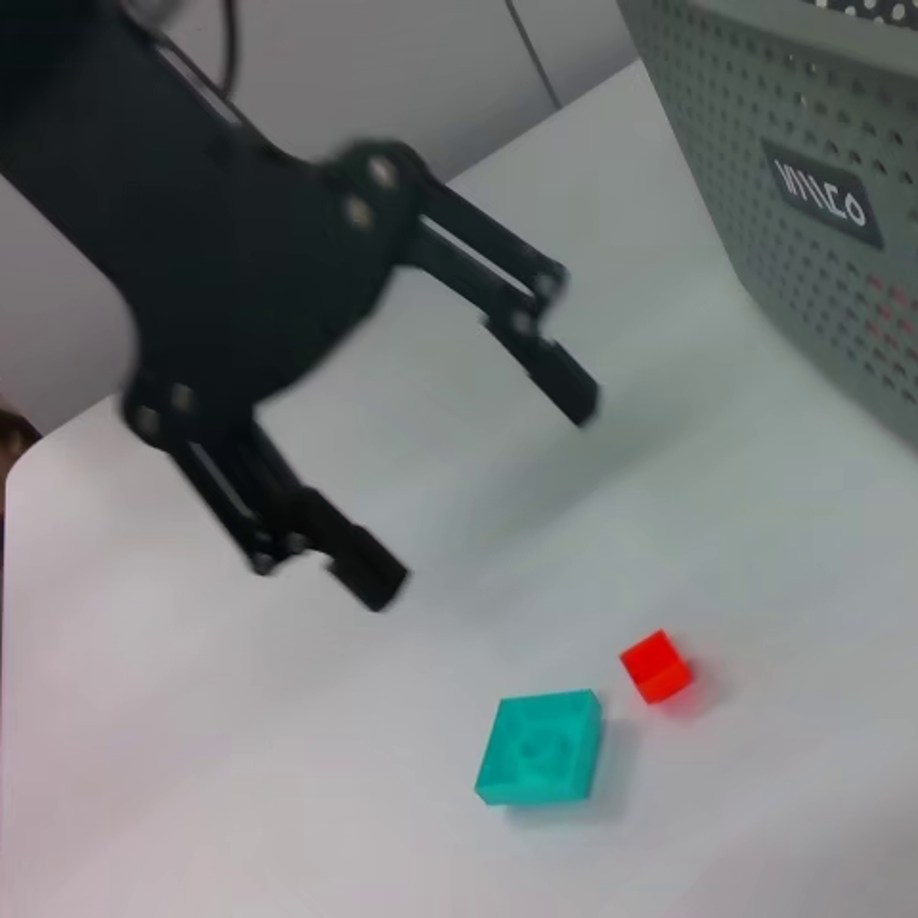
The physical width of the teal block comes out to 0.033 m.
